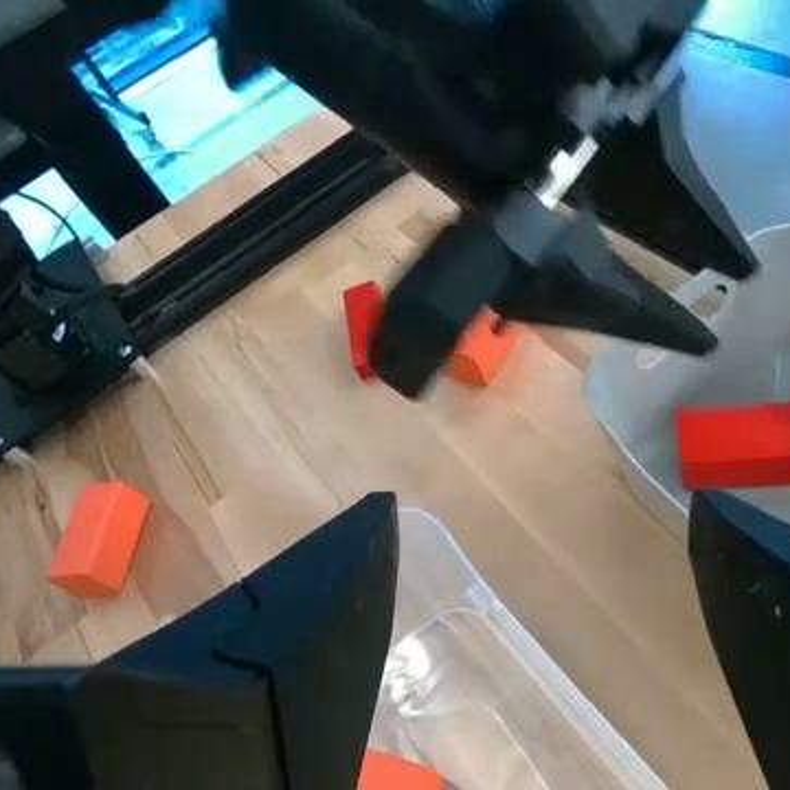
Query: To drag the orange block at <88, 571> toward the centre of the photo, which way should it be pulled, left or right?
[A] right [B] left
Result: A
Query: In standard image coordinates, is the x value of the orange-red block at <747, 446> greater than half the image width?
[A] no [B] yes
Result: B
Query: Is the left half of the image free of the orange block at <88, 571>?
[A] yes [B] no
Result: B
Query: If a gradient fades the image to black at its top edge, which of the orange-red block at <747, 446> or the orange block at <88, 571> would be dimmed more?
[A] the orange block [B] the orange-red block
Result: B
